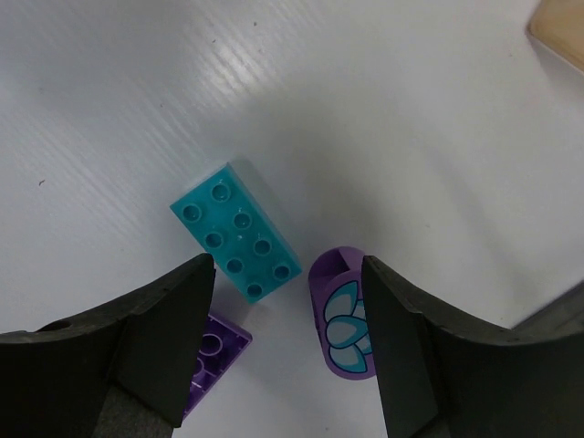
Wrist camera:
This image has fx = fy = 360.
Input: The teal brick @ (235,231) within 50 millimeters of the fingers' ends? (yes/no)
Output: yes
